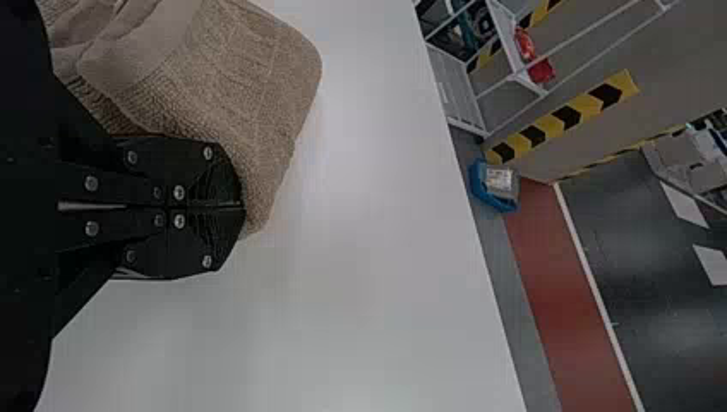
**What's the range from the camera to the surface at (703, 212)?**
approximately 6.846 metres

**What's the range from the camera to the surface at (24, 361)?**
approximately 0.097 metres

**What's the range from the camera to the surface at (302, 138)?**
approximately 0.297 metres

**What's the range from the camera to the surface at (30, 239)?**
approximately 0.097 metres

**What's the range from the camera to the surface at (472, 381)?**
approximately 0.306 metres

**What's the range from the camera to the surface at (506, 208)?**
approximately 2.043 metres

